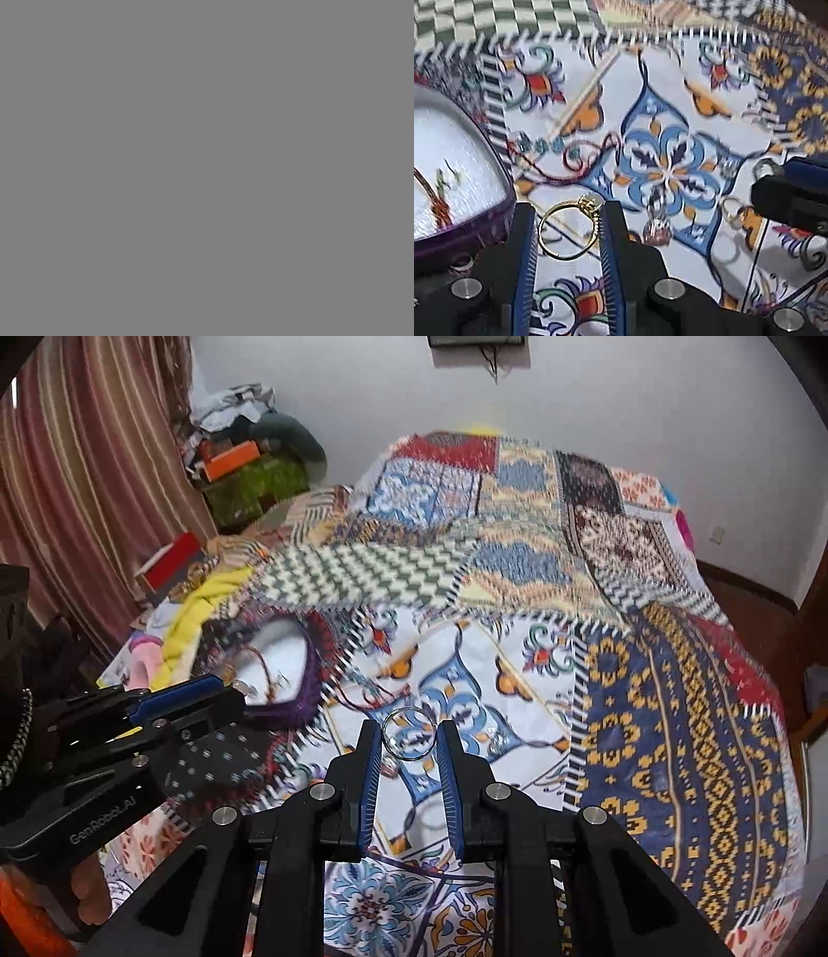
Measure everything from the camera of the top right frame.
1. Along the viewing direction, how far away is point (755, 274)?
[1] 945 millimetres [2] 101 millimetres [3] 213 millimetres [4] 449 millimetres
[3] 213 millimetres
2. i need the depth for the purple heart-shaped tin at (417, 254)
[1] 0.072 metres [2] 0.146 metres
[2] 0.146 metres
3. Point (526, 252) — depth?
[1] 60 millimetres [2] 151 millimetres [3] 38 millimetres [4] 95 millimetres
[4] 95 millimetres
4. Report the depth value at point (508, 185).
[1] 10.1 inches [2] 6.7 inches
[2] 6.7 inches
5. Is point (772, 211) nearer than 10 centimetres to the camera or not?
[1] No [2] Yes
[1] No
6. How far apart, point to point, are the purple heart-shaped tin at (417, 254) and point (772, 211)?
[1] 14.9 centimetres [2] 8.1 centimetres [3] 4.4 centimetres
[1] 14.9 centimetres
